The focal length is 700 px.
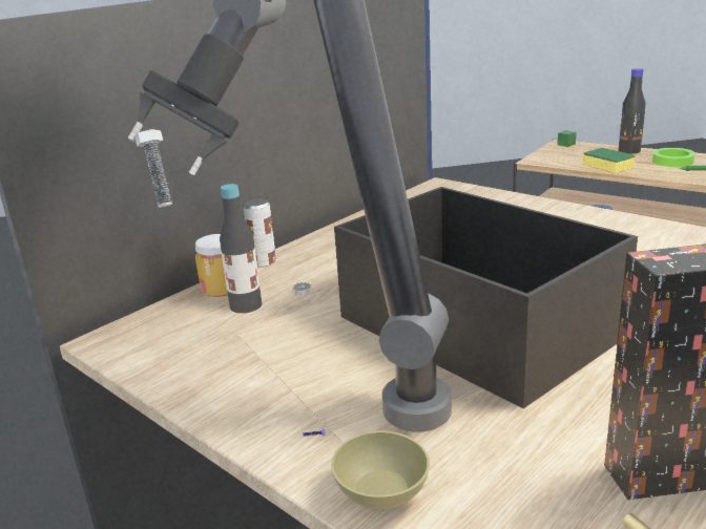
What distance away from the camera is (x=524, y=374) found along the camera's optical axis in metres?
0.933

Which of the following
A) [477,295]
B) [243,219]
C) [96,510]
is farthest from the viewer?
[96,510]

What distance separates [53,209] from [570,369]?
2.837ft

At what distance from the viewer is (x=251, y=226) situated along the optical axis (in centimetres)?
140.2

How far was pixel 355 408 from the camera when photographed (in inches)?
38.45

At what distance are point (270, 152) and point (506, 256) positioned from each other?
0.564 meters

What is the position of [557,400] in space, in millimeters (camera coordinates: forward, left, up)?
(972, -279, -186)

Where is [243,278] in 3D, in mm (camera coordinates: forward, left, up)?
(1232, 195, -25)

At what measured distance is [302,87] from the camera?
59.73 inches

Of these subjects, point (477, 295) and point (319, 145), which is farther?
point (319, 145)

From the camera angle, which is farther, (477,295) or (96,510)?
(96,510)

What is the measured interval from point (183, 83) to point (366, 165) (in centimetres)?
28.8

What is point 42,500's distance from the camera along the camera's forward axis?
6.617 ft

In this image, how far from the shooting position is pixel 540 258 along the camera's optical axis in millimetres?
1176

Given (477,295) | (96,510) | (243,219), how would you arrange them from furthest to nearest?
(96,510), (243,219), (477,295)

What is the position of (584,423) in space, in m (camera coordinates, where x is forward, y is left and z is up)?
(0.923, -0.300, -0.207)

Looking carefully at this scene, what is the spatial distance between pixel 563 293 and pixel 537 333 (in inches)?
2.61

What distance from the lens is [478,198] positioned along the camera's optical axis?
4.054 ft

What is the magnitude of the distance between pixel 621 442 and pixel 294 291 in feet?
2.216

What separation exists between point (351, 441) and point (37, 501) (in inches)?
61.49

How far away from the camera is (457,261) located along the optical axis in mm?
1325

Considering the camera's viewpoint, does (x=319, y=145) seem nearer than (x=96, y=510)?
No

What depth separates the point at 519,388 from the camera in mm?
949
